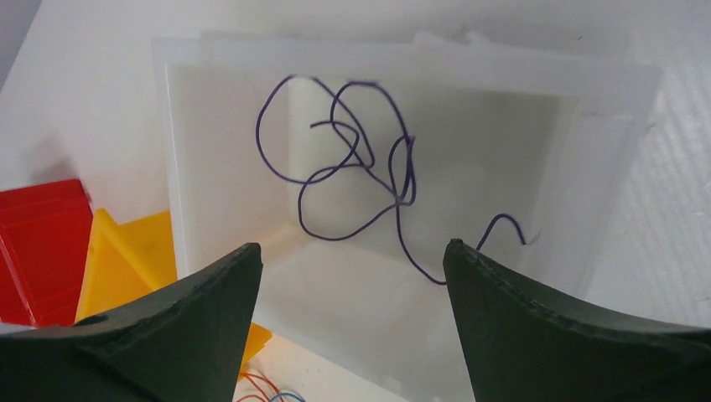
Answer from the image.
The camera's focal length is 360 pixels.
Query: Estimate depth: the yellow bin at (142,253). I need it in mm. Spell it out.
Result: Two hundred fifteen millimetres
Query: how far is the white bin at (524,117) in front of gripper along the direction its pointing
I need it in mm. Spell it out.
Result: Fifty-one millimetres
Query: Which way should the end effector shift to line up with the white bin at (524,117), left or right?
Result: Right
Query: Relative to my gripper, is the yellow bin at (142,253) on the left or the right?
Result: Left
